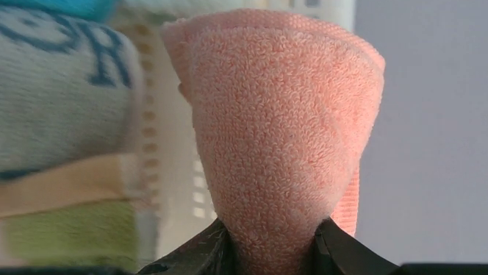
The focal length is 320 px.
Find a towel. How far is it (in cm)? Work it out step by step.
Position in the image: (60, 79)
Edge pixels: (59, 15), (59, 165)
Apparent span = 165 − 15 = 150 px
Actual span ≈ 4.7 cm
Distance from the camera = focal length × actual span / apparent span = 320 × 4.7 / 150 = 10.0 cm
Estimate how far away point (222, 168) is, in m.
0.097
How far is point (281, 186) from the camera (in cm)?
9.5
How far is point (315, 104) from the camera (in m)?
0.095
